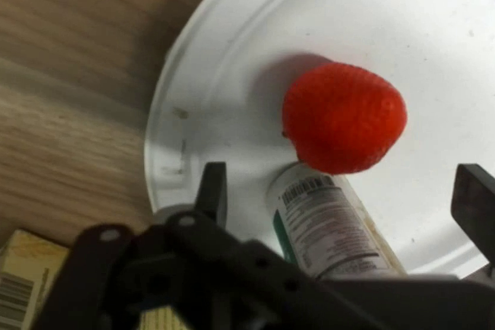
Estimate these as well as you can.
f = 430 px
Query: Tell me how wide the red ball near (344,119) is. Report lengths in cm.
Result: Roughly 4cm.
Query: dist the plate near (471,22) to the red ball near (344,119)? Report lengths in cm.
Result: Roughly 8cm.
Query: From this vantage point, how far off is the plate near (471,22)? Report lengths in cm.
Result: Roughly 18cm.
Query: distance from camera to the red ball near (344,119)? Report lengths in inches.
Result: Roughly 6in.
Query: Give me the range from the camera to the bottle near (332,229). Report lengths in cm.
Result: Roughly 17cm.
